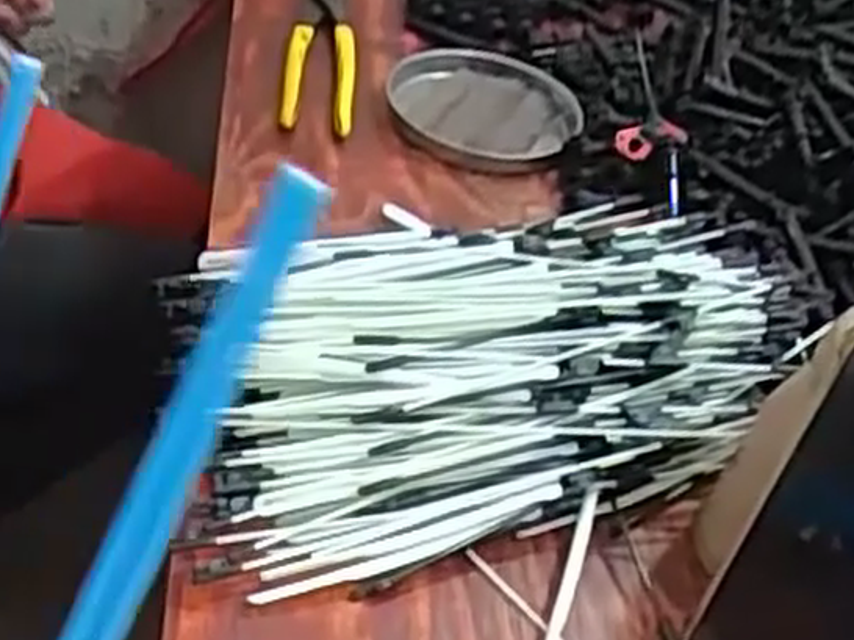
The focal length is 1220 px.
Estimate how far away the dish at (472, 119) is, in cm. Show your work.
Edge pixels: (391, 70), (576, 139)
Physical size ~ 13.6 cm
Apparent size = sqrt((576 - 391)**2 + (139 - 70)**2) = 197 px
Depth = focal length * physical size / apparent size = 1220 * 13.6 / 197 = 84.2 cm
